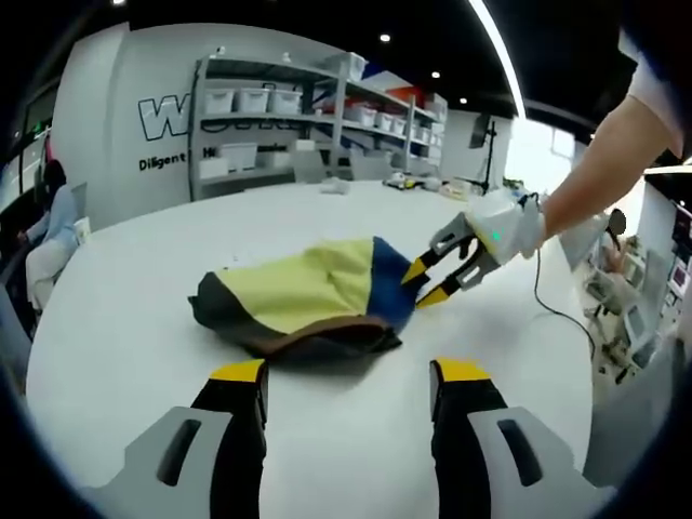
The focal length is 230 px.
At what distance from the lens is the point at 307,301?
0.263 m

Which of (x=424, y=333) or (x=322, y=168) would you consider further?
(x=322, y=168)

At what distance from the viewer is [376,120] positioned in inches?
109.21

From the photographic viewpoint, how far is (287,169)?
209.8 cm

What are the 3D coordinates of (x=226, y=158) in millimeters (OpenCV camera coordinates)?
(-1079, -873, 1654)

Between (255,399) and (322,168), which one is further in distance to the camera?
(322,168)

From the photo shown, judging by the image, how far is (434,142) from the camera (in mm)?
4155

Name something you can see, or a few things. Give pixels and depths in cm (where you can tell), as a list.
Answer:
- white table [130, 281]
- seated person [50, 216]
- crumpled garment [306, 297]: 26.4 cm
- cable [554, 311]

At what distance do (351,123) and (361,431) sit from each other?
2863mm

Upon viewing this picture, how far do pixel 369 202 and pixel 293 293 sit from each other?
0.655 metres

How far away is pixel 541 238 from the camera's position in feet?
0.580

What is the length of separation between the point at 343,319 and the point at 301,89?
122.87 inches

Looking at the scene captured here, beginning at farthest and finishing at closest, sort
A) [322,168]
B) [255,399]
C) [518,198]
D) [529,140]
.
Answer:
[529,140], [322,168], [518,198], [255,399]

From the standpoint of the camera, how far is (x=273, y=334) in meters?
0.214

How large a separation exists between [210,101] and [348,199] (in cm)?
163.3

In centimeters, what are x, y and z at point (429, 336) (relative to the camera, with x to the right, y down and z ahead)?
(10.0, 9.8, 26.6)

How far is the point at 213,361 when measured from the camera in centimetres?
19.4

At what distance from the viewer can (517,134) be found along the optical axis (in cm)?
393.6
